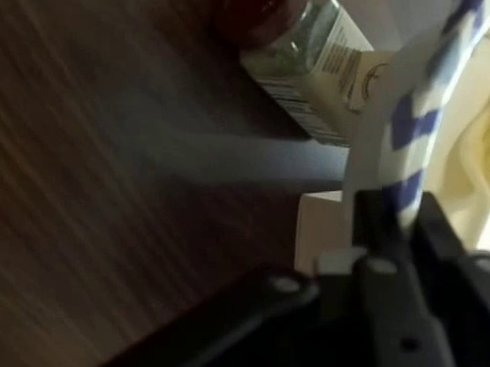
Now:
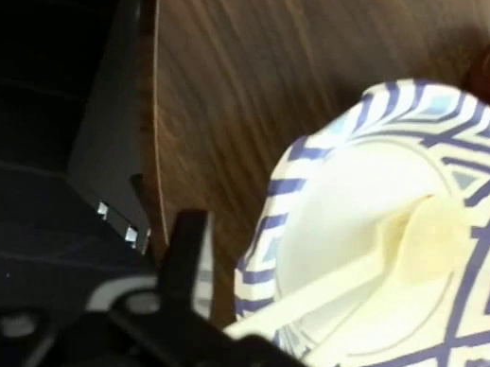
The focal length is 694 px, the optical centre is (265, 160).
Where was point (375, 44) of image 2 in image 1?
[109, 1]
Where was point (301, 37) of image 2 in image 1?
[23, 6]
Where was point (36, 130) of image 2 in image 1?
out of view
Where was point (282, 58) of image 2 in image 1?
[5, 34]
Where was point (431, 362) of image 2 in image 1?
hidden
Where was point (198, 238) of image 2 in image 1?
on the gripper
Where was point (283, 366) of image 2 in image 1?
on the gripper
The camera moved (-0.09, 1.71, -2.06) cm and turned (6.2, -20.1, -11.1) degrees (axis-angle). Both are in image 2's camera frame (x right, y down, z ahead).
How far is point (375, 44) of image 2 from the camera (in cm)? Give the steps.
Match in image 1: (109, 1)
Lens distortion: small
Without the rotation = (109, 1) rotated by (-6.2, 20.1, 11.1) degrees = (380, 77)
Disparity in y = 77 - 44 = 33 px
Pixels from centre = 77 - 160 = -83 px
Depth = (focal length · move down - pixels from centre · move ahead) / disparity = (694 · 1.71 - (-83) · (-2.06)) / 33 = (1186.74 - 170.98) / 33 = 1015.76 / 33 = 30.8 cm
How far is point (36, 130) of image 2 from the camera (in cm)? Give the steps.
Match in image 1: out of view, so can't triangulate
Estimated depth ≈ 118.5 cm
